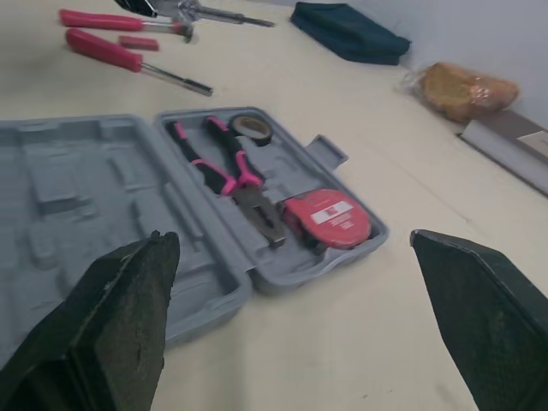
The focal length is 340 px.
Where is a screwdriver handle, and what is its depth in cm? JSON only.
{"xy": [71, 19], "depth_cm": 41.9}
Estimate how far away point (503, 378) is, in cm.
6.3
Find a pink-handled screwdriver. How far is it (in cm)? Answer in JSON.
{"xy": [84, 43], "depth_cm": 37.3}
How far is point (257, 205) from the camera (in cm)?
24.8
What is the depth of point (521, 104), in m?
0.624
